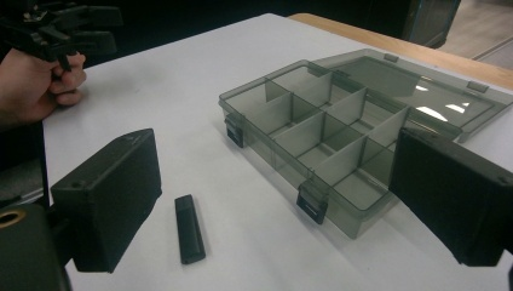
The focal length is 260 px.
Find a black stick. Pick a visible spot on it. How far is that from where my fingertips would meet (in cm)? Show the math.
Where the fingertips would meet: at (276, 160), depth ≈ 11.2 cm
Black stick: at (189, 229), depth ≈ 20.9 cm
Forward = object depth - fingertip depth = 20.9 - 11.2 = 9.7 cm
Right of the fingertips ≈ -6.2 cm
Down from the fingertips ≈ 6.1 cm
Straight-line distance = √(forward² + right² + down²) = √(9.7² + (-6.2)² + 6.1²) = 13.0 cm
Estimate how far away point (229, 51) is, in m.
0.481
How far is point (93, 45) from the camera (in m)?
0.300
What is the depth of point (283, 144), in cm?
24.2
